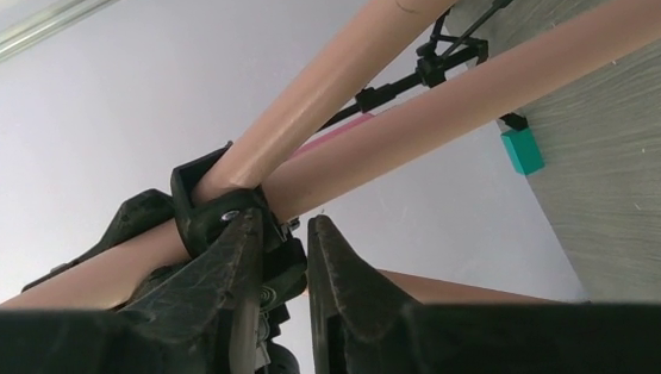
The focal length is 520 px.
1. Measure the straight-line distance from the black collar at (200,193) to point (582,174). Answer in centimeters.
46.8 centimeters
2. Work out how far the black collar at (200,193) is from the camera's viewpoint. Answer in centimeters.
14.8 centimeters
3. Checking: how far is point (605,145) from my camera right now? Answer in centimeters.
45.4 centimeters
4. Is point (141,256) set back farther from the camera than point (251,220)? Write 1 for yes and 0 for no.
1
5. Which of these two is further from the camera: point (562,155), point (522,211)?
Point (522,211)
